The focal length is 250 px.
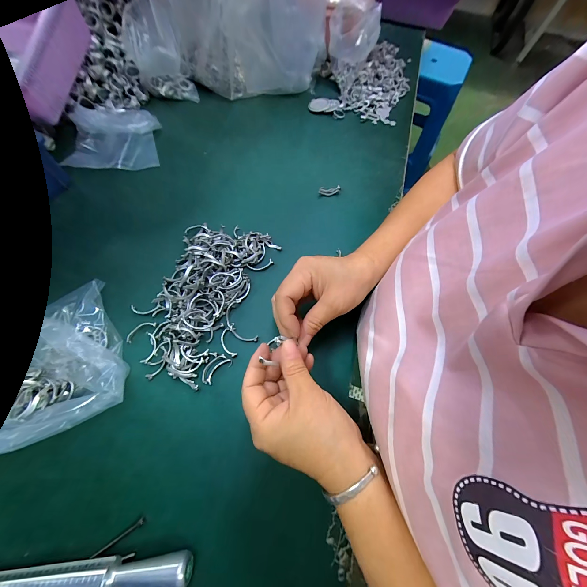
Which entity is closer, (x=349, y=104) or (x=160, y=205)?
(x=160, y=205)

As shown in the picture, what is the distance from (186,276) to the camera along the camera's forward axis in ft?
1.033

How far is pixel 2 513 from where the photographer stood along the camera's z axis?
22.0 centimetres

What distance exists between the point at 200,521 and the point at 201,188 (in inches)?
16.19

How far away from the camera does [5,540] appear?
21.4cm

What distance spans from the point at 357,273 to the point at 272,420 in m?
0.147

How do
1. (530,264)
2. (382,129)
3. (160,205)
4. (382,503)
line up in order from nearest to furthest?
(530,264) < (382,503) < (160,205) < (382,129)

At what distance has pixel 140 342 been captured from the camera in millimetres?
291

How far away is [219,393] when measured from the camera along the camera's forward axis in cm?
27.2

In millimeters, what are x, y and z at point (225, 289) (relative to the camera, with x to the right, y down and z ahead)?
(-85, -5, 312)

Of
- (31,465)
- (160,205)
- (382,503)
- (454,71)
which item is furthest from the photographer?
(454,71)

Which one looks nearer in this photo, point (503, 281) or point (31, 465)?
point (503, 281)

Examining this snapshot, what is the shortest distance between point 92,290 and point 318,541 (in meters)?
0.351

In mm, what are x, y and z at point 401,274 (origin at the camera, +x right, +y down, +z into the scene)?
(96, -17, 222)

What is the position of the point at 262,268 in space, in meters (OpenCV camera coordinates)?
(-0.041, -0.034, 0.333)

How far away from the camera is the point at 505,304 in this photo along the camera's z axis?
144 millimetres

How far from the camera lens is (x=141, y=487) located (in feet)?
0.767

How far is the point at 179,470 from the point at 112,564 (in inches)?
2.80

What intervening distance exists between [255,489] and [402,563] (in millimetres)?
134

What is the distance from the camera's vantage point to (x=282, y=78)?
0.449 m

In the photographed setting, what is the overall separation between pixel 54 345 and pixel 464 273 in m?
0.384

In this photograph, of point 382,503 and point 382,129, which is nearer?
point 382,503

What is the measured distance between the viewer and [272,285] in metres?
0.328
